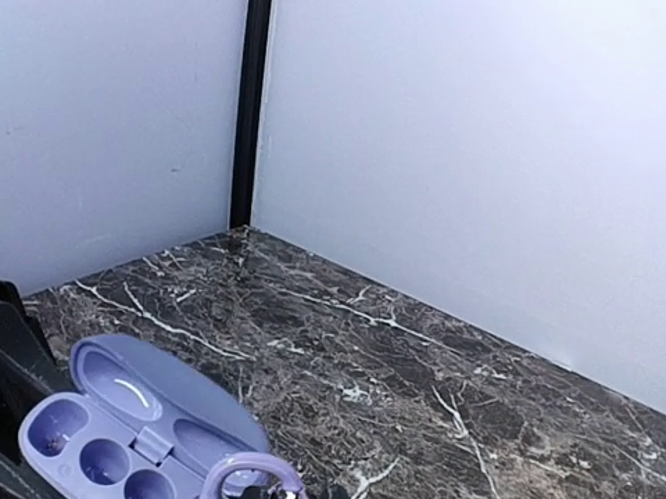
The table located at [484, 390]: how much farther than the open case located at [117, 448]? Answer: 411 millimetres.
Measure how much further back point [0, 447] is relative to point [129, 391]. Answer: 31 millimetres.
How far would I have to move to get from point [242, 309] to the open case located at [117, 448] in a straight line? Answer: 496 millimetres.
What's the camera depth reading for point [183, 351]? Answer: 500 millimetres.
